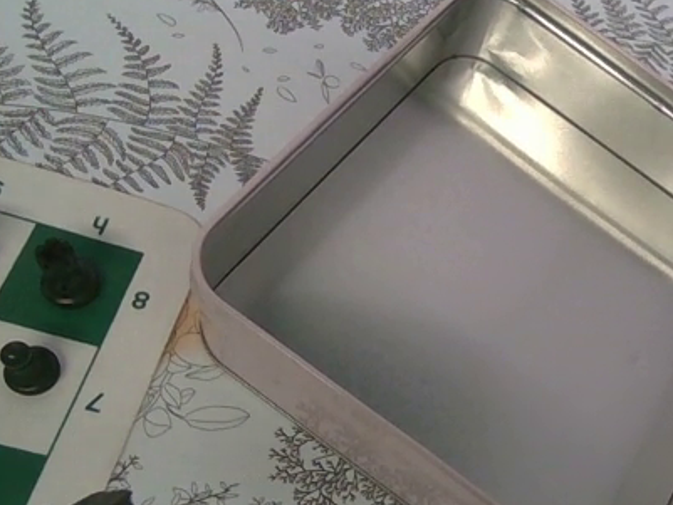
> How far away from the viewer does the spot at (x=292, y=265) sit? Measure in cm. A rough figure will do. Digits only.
28
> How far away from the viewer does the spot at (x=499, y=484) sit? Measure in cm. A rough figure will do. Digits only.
25
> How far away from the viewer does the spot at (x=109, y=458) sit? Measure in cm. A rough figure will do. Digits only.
24
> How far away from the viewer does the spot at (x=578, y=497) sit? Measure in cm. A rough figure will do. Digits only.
25
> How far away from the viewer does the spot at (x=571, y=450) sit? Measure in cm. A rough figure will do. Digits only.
26
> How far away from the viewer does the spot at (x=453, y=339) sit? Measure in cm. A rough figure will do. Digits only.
27
